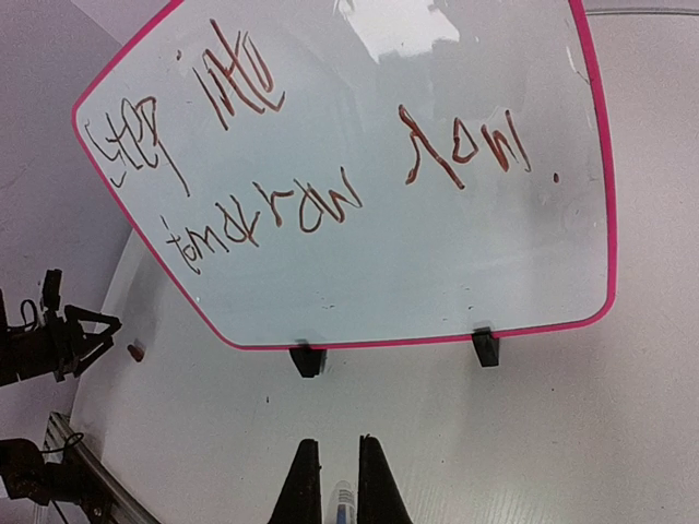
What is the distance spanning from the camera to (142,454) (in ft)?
1.334

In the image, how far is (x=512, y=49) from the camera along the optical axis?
0.131 m

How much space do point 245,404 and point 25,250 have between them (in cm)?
52.6

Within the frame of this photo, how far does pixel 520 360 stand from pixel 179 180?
27.6cm

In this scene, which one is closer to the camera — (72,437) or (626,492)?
(626,492)

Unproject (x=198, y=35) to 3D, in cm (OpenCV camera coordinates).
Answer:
(-7.3, -11.6, 15.9)

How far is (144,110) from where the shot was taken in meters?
0.208

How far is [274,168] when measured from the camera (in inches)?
8.27

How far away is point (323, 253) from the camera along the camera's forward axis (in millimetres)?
244

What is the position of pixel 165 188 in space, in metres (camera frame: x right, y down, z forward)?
(-0.128, -0.054, 0.251)

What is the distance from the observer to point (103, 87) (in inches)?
8.07

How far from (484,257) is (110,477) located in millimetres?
566

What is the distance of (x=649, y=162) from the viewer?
245mm

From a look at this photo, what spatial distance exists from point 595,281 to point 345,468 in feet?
0.770

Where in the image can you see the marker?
(346, 509)

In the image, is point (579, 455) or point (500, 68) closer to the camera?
point (500, 68)

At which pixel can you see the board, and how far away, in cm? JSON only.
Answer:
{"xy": [437, 274], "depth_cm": 22.7}

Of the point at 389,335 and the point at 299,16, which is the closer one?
the point at 299,16

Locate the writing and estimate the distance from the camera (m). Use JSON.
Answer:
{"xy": [311, 207], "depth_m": 0.222}

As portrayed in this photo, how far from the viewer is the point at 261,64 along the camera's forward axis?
16.4 cm
